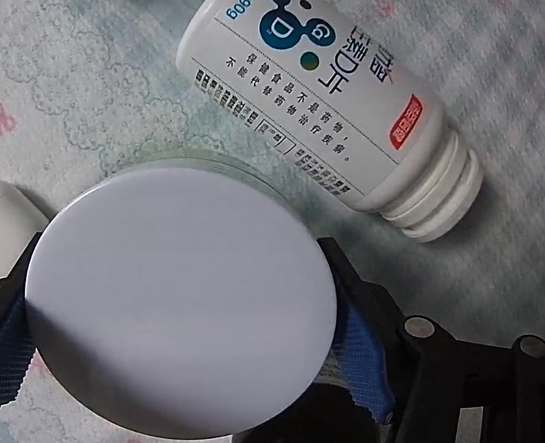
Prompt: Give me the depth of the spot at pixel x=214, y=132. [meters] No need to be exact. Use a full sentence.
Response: Along the camera's viewing axis, the spot at pixel x=214, y=132 is 0.16 m out.

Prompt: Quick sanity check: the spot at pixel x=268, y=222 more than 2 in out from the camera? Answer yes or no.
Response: Yes.

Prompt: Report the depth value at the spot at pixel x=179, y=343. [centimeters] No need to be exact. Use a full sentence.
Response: The distance between the lens and the spot at pixel x=179, y=343 is 9 cm.

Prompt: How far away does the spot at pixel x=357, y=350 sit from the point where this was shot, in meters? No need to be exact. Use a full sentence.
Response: Relative to the camera, the spot at pixel x=357, y=350 sits at a depth of 0.09 m.

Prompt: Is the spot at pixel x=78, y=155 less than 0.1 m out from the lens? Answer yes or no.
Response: No.

